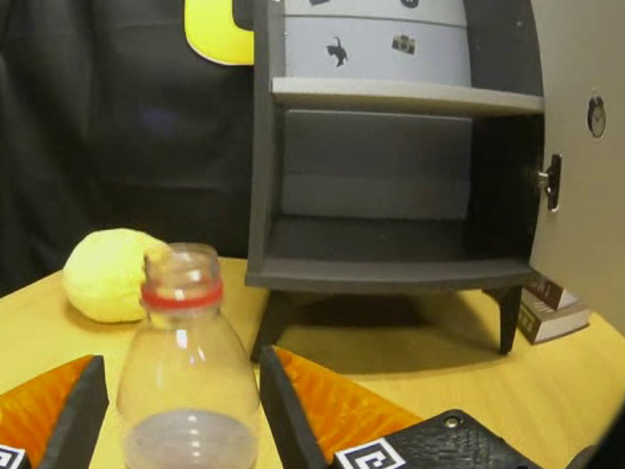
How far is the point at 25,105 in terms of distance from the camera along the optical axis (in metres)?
0.795

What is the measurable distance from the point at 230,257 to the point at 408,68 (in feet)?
1.923

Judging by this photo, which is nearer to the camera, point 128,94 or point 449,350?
point 449,350

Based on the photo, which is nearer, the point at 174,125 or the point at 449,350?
the point at 449,350

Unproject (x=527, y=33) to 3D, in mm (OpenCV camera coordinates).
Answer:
(327, -278, 472)

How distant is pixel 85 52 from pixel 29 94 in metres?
0.193

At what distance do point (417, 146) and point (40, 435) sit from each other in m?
0.741

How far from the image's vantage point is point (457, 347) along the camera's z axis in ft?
1.844

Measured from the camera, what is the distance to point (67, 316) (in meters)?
0.522

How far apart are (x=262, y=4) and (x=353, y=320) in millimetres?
506

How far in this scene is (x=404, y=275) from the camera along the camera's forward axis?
0.464 meters

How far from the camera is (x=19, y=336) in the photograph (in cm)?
43.7

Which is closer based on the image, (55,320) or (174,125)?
(55,320)

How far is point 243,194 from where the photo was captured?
89.1 centimetres

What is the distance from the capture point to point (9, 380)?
1.134 ft

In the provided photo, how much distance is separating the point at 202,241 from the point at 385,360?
0.552 metres

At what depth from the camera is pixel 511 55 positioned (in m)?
0.535

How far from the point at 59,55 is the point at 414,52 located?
79.7 centimetres

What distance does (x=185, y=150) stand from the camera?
0.845m

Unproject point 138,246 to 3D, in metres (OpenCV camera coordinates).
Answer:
(-0.235, 0.024, 0.544)

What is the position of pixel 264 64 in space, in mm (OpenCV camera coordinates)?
(-42, -193, 392)
